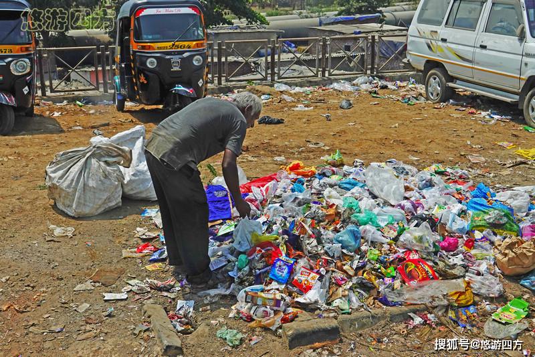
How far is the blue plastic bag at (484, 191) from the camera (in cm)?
623.4
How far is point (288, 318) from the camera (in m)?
4.180
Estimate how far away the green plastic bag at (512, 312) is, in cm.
439.1
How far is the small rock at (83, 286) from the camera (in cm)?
463.3
